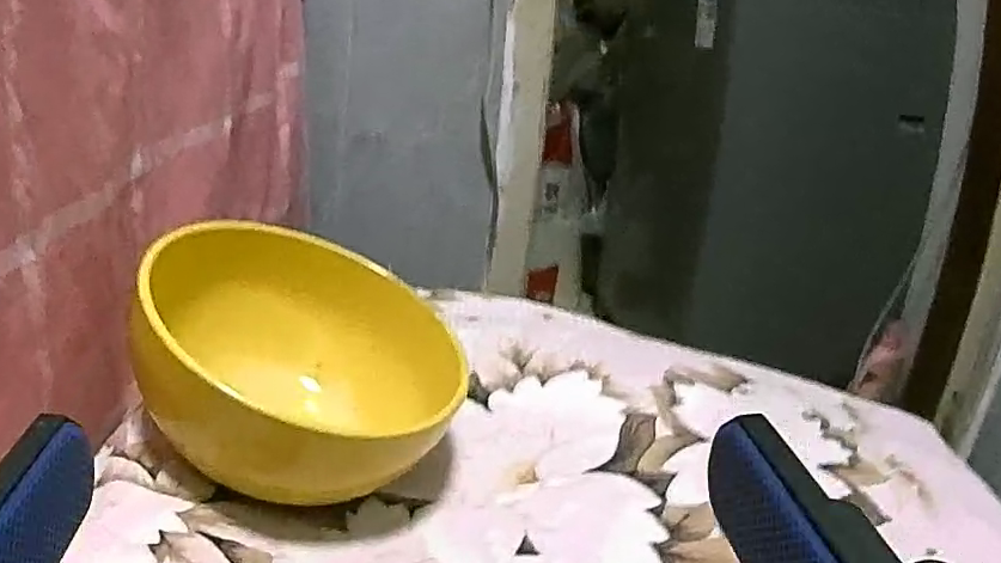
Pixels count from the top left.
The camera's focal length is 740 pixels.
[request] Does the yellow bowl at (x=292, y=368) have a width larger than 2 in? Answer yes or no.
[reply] Yes
